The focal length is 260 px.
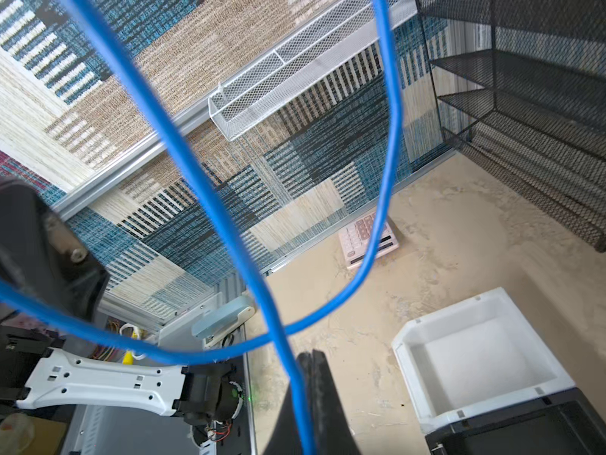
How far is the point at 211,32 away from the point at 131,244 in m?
0.478

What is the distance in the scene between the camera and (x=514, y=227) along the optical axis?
465 mm

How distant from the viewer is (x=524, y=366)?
35.4 centimetres

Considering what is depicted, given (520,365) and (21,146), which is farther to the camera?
(21,146)

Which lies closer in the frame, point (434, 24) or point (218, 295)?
point (434, 24)

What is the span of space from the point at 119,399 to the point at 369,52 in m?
0.705

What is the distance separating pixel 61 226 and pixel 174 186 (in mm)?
467

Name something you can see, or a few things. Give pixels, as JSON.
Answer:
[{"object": "cable", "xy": [206, 198]}]

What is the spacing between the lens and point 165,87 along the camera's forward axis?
0.458m

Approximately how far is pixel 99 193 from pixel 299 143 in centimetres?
41.2

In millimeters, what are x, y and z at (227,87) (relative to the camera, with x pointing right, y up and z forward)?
(-131, 230, 450)

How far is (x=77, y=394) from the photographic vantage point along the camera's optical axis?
0.358 metres

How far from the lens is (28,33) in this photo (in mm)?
377

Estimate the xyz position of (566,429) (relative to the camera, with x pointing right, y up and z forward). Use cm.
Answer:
(32.5, -23.2, 30.5)

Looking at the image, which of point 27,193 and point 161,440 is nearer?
point 27,193

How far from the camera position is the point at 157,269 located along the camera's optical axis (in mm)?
699

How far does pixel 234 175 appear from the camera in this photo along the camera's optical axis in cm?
59.5

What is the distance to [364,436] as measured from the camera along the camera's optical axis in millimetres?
404
